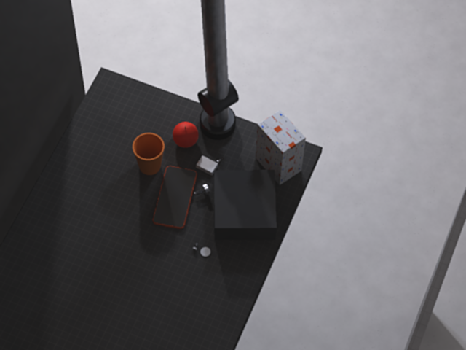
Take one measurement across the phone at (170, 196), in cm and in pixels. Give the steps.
True size ≈ 7.5 cm
Endpoints: (159, 193), (190, 201)
Apparent size = √((190 - 159)² + (201 - 193)²) = 32 px
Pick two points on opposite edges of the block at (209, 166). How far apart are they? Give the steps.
True size ≈ 4.4 cm
Endpoints: (199, 161), (215, 169)
Apparent size = √((215 - 199)² + (169 - 161)²) = 18 px
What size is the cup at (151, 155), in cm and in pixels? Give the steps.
True size ≈ 10.0 cm
Endpoints: (144, 133), (156, 172)
Apparent size = √((156 - 144)² + (172 - 133)²) = 41 px
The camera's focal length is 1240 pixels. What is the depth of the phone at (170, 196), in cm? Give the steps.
Distance = focal length × true size / apparent size = 1240 × 7.5 / 32 = 290.6 cm
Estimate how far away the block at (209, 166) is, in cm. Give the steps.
Distance = focal length × true size / apparent size = 1240 × 4.4 / 18 = 303.1 cm
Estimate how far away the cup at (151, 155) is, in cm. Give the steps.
Distance = focal length × true size / apparent size = 1240 × 10.0 / 41 = 302.4 cm
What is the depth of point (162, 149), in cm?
294.3
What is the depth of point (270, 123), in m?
2.885
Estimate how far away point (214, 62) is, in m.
2.795
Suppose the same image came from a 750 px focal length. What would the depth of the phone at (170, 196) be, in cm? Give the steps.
Distance = focal length × true size / apparent size = 750 × 7.5 / 32 = 175.8 cm
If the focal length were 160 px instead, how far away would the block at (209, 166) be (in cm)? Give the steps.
Distance = focal length × true size / apparent size = 160 × 4.4 / 18 = 39.1 cm
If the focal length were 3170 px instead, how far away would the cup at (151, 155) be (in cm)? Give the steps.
Distance = focal length × true size / apparent size = 3170 × 10.0 / 41 = 773.2 cm
